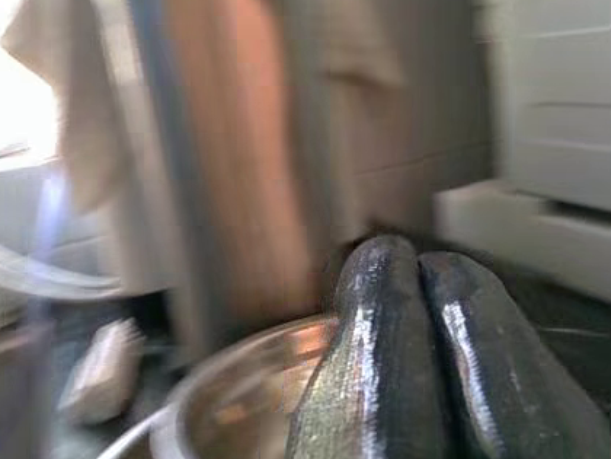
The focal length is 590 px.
Less than 8 cm from the camera: is that where the point at 413,394 is? (Y/N)
Y
Find the depth of the point at 271,273.
34.4 cm
how far away is the point at 582,303 from the camera in this shot
39.0 cm
Tell me how far into the scene the point at 415,264 sits, measured from the camera.
8.6 cm
